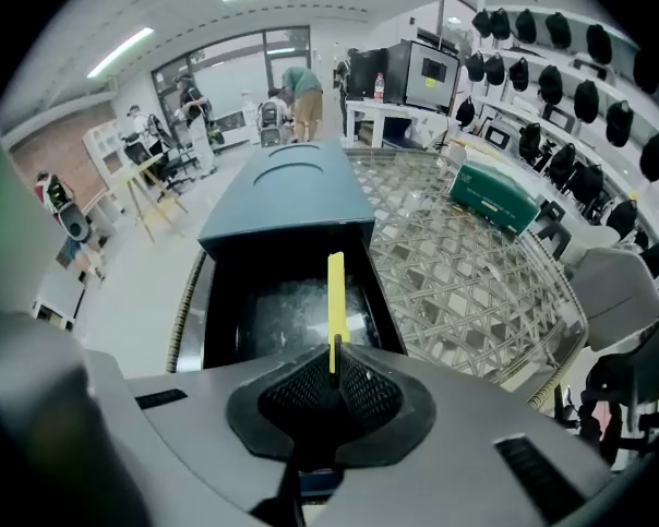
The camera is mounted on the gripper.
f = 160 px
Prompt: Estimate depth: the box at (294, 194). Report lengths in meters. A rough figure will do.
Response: About 0.15m.

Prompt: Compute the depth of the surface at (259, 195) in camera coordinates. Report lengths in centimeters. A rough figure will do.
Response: About 15cm.

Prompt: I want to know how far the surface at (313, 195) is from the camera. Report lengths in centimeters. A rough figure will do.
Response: About 14cm.

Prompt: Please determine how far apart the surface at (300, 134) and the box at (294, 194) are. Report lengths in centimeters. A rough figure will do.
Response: About 295cm.

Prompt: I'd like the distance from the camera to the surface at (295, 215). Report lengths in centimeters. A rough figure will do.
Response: About 13cm.

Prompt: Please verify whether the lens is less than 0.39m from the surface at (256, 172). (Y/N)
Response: Y.

